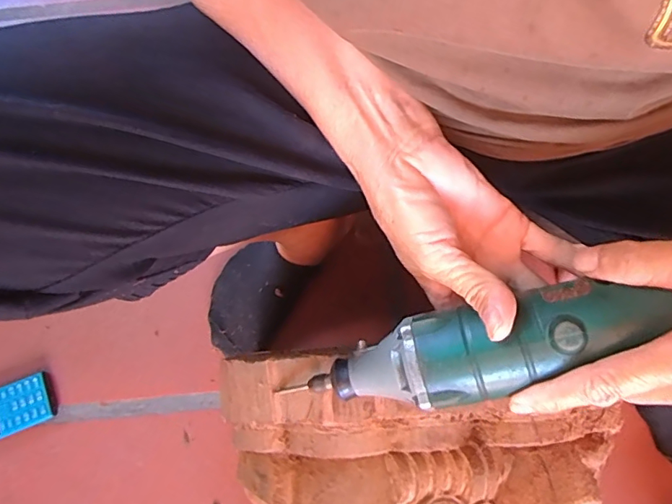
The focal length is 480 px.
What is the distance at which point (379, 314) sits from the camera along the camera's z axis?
538mm

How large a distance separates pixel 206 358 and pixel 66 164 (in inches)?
14.35

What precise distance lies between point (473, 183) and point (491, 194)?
1.6 centimetres

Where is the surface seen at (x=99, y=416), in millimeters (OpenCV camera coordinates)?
(-255, 177, 516)

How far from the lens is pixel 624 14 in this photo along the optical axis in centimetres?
17.6

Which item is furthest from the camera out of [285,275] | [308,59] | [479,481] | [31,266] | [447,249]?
[285,275]

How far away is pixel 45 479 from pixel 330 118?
0.49 meters

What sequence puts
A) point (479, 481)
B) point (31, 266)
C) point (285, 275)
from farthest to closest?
point (285, 275) > point (479, 481) > point (31, 266)

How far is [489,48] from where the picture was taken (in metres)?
0.22

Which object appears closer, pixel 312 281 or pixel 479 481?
pixel 479 481

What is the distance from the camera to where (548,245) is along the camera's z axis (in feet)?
0.92

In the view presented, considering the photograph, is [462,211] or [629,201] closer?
[462,211]

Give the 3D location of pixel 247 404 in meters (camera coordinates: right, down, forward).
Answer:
(-0.057, 0.098, 0.308)

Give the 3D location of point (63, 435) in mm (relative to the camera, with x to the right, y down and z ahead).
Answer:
(-291, 196, 510)

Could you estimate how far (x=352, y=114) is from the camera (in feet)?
0.92

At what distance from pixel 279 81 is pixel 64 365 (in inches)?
16.42

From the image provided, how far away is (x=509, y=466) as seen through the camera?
1.039ft

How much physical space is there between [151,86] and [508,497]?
1.052 ft

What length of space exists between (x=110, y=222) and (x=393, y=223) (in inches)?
5.66

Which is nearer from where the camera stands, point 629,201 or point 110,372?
point 629,201

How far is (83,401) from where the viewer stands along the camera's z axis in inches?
20.45

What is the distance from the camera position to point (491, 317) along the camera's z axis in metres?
0.23

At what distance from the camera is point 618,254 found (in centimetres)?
23.3
